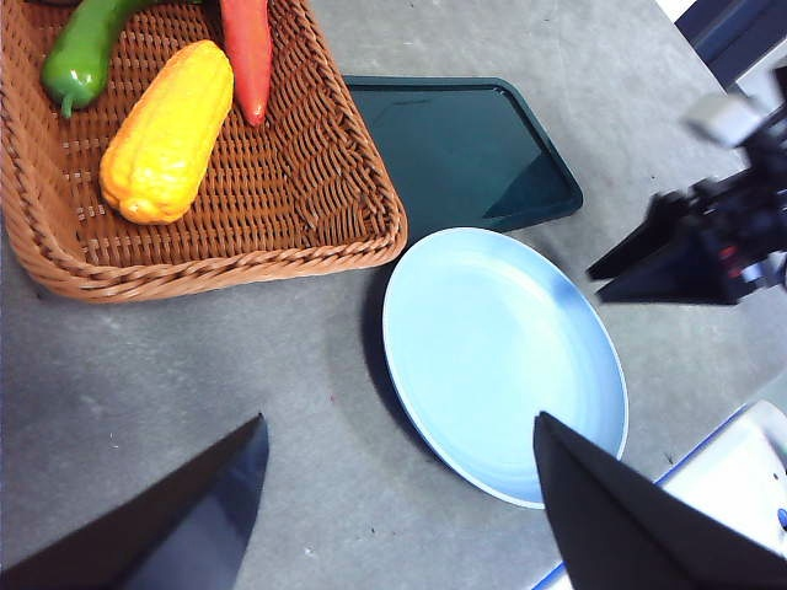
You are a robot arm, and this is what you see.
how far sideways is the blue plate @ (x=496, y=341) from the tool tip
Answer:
Should be 6.7 centimetres to the right.
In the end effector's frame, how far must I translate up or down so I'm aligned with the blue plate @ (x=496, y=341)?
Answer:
The gripper should go 10.3 centimetres down.
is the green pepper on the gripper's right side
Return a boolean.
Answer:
false
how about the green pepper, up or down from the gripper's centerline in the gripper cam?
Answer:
It's up.
